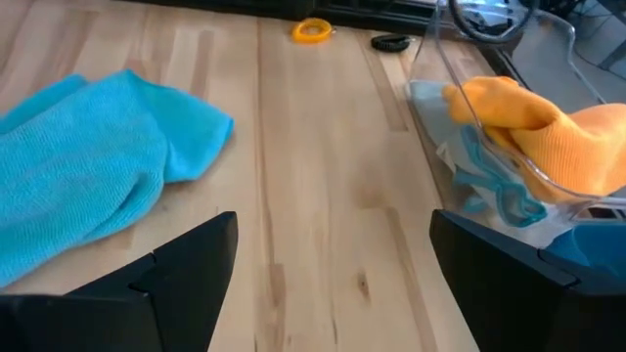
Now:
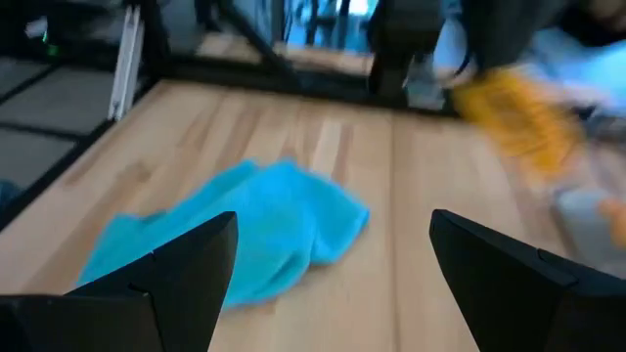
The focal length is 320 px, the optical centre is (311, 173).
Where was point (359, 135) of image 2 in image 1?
[221, 42]
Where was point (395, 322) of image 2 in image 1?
[267, 225]
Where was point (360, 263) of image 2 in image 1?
[228, 175]
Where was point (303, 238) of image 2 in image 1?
[150, 154]
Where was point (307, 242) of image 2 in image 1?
[158, 162]
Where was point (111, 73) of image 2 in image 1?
out of view
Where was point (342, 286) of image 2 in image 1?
[210, 201]
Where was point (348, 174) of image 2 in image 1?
[210, 85]
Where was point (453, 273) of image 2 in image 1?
on the gripper
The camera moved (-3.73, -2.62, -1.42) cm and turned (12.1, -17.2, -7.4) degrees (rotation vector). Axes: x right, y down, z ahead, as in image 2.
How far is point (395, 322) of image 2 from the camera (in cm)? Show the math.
In image 1: (267, 225)
Lens distortion: small
Corrected for the turn = (267, 225) rotated by (-12.1, 17.2, 7.4) degrees = (353, 298)
Disparity in x = 353 - 395 = -42 px
Pixels from centre = 353 - 311 = 42 px
Depth = (focal length * move right - pixels from centre * move ahead) / disparity = (320 * (-3.73) - 42 * (-1.42)) / (-42) = (-1193.6 - (-59.64)) / (-42) = -1133.96 / (-42) = 27.0 cm
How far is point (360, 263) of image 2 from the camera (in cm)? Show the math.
In image 1: (228, 175)
Lens distortion: small
Corrected for the turn = (228, 175) rotated by (-12.1, 17.2, 7.4) degrees = (321, 238)
Disparity in x = 321 - 360 = -39 px
Pixels from centre = 321 - 311 = 10 px
Depth = (focal length * move right - pixels from centre * move ahead) / disparity = (320 * (-3.73) - 10 * (-1.42)) / (-39) = (-1193.6 - (-14.2)) / (-39) = -1179.4 / (-39) = 30.2 cm
